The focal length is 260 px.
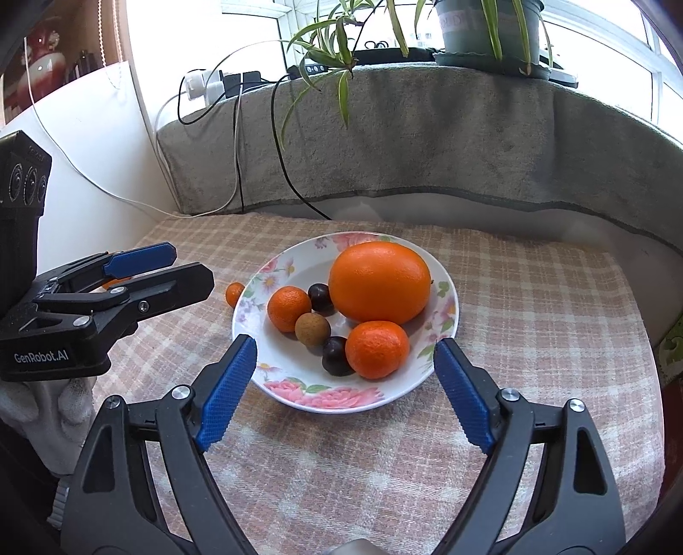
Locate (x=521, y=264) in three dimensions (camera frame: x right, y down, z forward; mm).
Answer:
(195, -5, 240)

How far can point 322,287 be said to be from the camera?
0.22 m

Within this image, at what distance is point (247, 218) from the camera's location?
1.298 ft

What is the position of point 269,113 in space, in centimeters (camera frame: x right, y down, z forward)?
(-10.0, -21.0, 30.0)

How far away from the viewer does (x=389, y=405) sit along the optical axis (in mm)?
163

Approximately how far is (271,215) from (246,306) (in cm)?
22.3

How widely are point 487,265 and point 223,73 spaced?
1.720 feet

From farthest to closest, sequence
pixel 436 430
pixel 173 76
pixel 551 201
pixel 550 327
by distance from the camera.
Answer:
pixel 173 76
pixel 551 201
pixel 550 327
pixel 436 430

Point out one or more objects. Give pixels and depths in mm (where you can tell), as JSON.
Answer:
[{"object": "small kumquat", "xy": [234, 293]}, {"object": "floral plate", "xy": [448, 299], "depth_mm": 187}, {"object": "large orange", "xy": [379, 282], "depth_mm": 172}]

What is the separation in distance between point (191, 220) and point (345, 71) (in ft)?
1.35

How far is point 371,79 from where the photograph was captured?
23.4cm

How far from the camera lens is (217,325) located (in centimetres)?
24.2

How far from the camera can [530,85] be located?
0.17m

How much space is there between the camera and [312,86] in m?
0.16

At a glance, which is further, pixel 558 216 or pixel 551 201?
pixel 558 216

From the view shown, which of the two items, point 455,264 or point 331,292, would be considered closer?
point 331,292

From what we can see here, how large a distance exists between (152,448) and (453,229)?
401 mm

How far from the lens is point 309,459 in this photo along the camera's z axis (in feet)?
0.45
